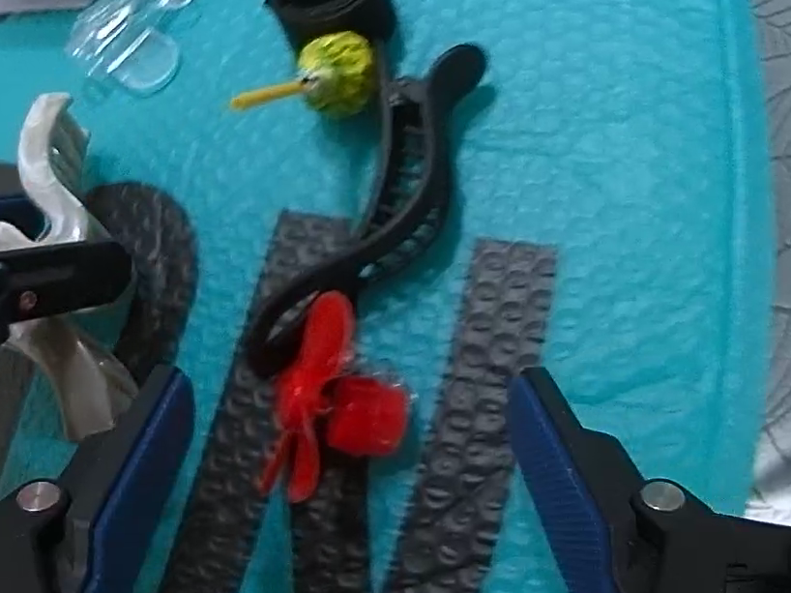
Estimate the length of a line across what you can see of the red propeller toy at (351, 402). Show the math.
Real size ≈ 3.4 cm
Edge pixels: (275, 390), (407, 412)
Size in the image = √((407 − 275)² + (412 − 390)²) = 134 px
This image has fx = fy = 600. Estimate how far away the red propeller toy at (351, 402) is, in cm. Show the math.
Distance = focal length × real size ÷ size in the image = 600 × 3.4 ÷ 134 = 15.2 cm
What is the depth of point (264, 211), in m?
0.188
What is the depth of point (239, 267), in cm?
18.2
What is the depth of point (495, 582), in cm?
12.1
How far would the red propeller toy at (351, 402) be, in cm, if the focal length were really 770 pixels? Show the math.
Distance = focal length × real size ÷ size in the image = 770 × 3.4 ÷ 134 = 19.5 cm
